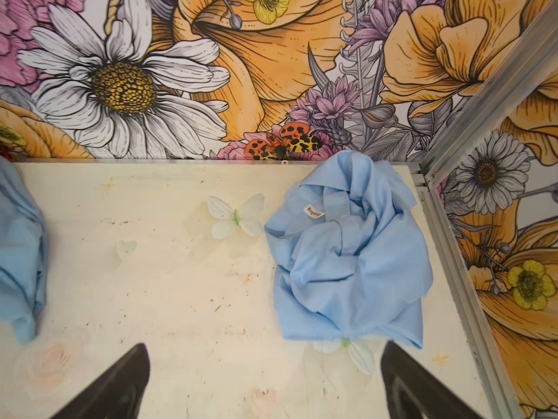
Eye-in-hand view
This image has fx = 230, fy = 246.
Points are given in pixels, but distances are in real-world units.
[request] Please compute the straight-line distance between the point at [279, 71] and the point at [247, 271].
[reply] 285mm
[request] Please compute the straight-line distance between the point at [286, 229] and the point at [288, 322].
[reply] 125mm
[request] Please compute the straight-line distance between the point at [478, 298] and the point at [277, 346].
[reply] 354mm
